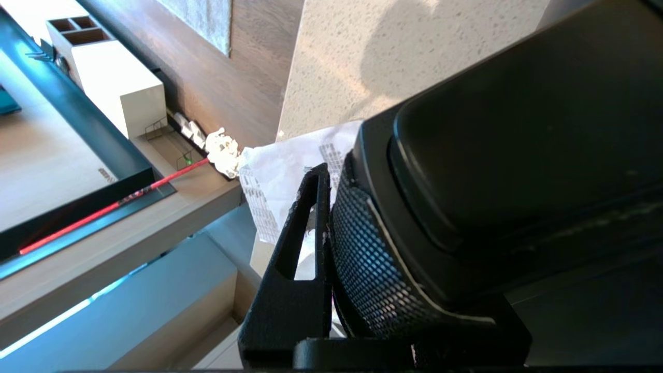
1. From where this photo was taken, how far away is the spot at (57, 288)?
1.77 meters.
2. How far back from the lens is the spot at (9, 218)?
1.89 meters.
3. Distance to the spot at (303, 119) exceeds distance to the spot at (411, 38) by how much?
0.15 meters.
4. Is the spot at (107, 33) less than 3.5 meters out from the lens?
Yes.
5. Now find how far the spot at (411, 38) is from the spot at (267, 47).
1.42 meters.
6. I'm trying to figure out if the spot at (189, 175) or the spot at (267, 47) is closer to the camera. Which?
The spot at (267, 47).
